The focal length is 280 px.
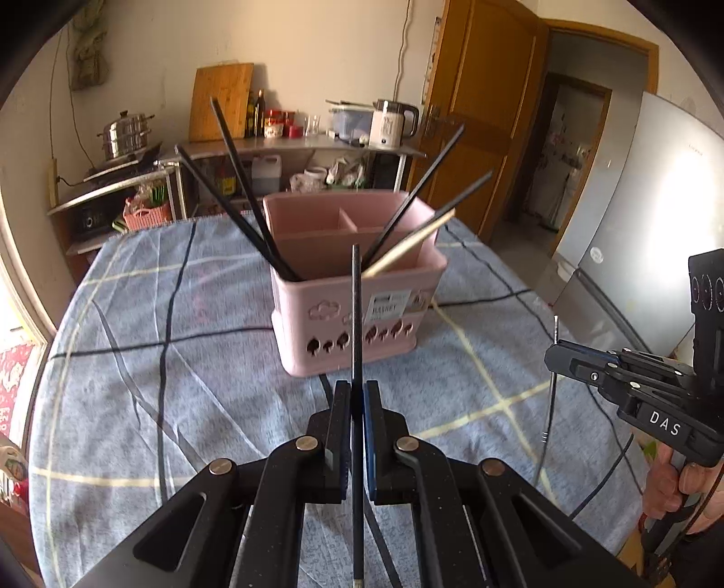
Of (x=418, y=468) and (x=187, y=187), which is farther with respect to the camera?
(x=187, y=187)

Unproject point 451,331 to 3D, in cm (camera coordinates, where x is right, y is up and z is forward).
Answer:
(11.3, -1.8, 32.8)

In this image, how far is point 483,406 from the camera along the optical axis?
0.846ft

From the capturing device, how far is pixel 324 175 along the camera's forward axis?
141.0 cm

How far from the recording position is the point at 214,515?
0.049 m

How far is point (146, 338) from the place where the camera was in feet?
0.824

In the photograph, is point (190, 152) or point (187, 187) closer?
point (190, 152)

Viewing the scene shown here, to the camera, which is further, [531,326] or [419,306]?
[531,326]

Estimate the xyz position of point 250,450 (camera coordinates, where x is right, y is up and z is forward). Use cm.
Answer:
(-9.0, -11.1, 19.9)

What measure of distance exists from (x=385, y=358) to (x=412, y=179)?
1.349 m

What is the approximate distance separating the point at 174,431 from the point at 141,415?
42 mm

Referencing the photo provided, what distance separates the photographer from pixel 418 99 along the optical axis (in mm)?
1313

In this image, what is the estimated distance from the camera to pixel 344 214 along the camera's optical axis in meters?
0.252

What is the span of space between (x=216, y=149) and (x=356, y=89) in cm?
86.4

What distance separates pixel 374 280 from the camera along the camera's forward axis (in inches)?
8.34

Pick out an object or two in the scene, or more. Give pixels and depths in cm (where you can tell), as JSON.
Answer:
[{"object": "cloth", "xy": [181, 385], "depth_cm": 22.5}, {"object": "pink utensil basket", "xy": [316, 325], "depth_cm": 22.7}, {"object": "steel shelf", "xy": [294, 147], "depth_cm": 99.2}, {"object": "black cable", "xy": [604, 480]}]

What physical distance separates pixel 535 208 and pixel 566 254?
1049mm

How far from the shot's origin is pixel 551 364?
149 millimetres
